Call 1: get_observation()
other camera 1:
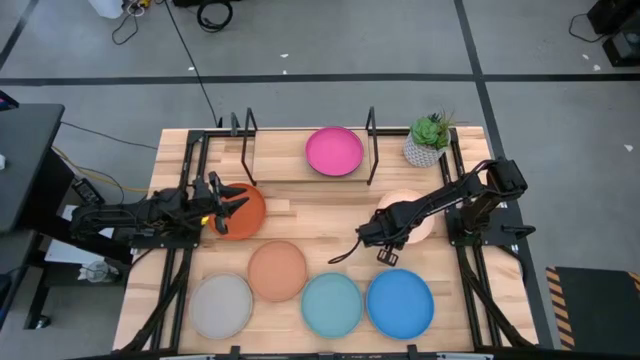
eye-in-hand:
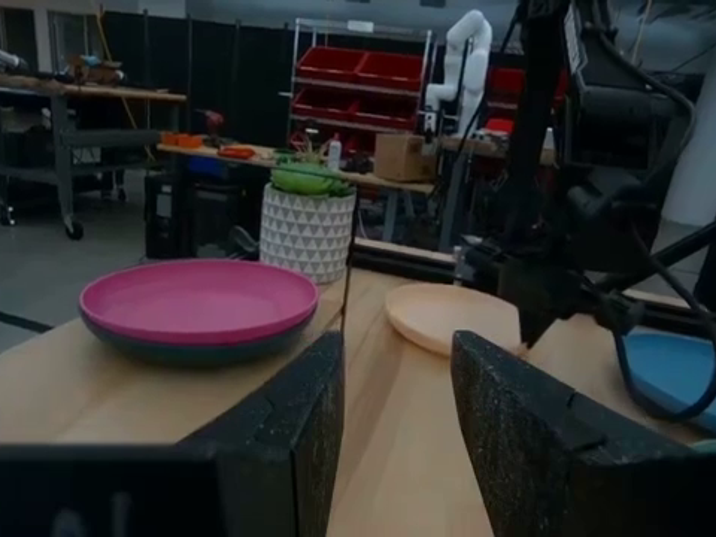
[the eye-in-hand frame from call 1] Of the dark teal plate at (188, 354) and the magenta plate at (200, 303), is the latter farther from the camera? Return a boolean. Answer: true
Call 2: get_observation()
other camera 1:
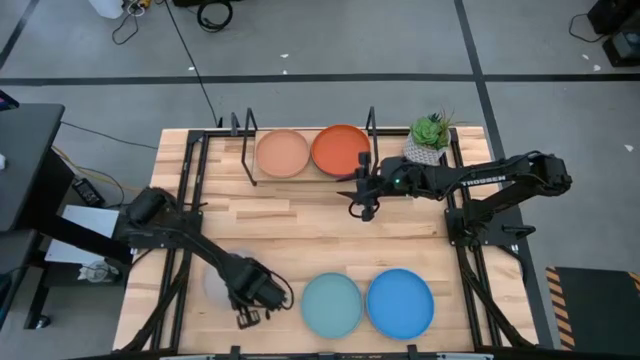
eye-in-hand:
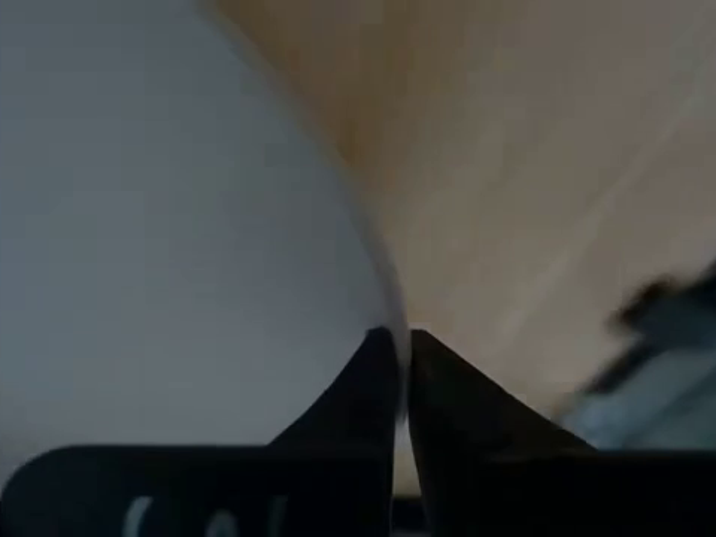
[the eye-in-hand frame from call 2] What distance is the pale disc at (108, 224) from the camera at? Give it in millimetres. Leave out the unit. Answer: 127
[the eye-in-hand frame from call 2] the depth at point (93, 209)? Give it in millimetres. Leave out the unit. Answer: 124
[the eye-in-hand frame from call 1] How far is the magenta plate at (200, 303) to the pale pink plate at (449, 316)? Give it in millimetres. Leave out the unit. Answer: 308
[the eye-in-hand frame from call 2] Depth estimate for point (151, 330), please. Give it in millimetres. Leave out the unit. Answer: 143
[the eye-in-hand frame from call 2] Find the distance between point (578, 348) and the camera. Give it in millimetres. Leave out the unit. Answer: 210
